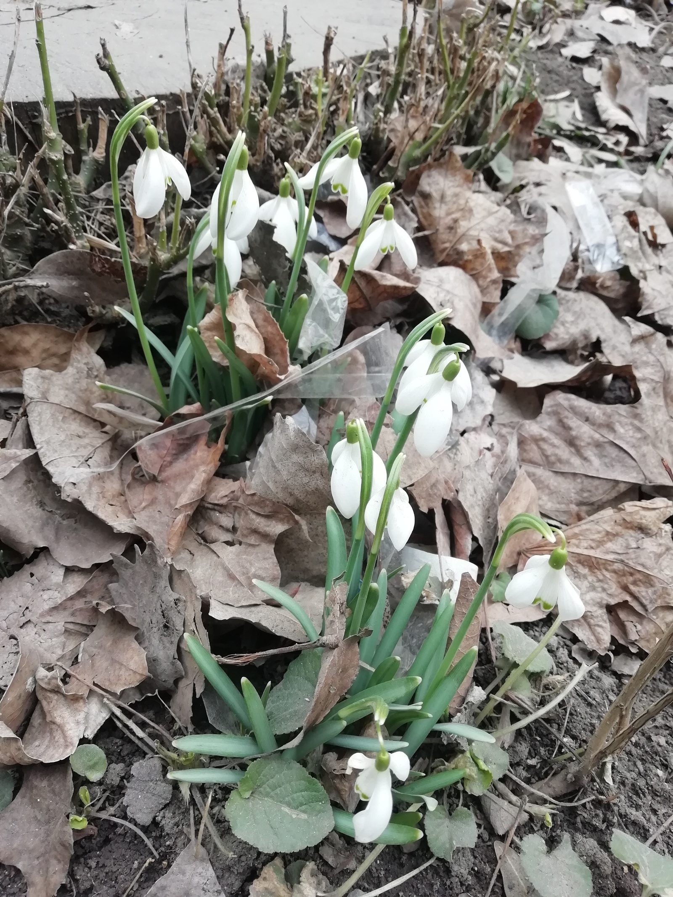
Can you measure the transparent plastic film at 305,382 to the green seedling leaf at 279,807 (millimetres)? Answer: Around 199 millimetres.
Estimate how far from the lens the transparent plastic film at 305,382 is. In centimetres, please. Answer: Around 43.9 centimetres.
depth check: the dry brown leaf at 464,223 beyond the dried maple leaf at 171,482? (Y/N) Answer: Y.
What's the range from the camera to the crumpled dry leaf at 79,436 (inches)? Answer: Around 16.6 inches.
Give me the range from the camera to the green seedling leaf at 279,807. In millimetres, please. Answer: Around 325 millimetres.
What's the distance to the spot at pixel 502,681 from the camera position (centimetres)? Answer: Around 39.7 centimetres.
